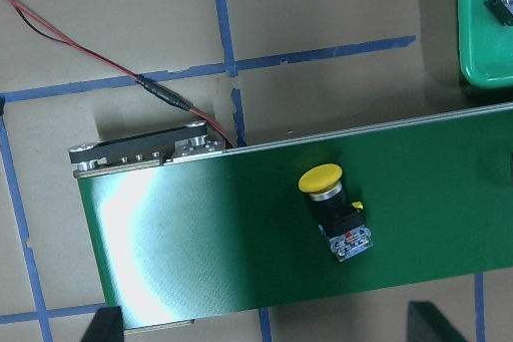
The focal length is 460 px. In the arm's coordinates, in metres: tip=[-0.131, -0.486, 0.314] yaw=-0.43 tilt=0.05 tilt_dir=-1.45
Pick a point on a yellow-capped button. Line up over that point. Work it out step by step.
Yellow-capped button: pixel (321, 178)
Going straight down, the gripper lands at: (234, 169)
Gap right in the image ≈ 0.075 m
Gap up in the image ≈ -0.007 m
Image right, in the arm's axes = (cos(yaw), sin(yaw)) = (cos(-0.43), sin(-0.43)) = (0.909, -0.417)
Image up, in the arm's axes = (-sin(yaw), cos(yaw)) = (0.417, 0.909)
Move = gap right * image right + gap up * image up = 0.075 * (0.909, -0.417) + (-0.007) * (0.417, 0.909) = (0.065, -0.038) m
New position = tip + move = (-0.131, -0.486) + (0.065, -0.038) = (-0.066, -0.524) m
Distance to move = sqrt(0.065^2 + (-0.038)^2) = 0.075 m
Already lined up (within 0.02 m)? 0.075 >= 0.02, so no
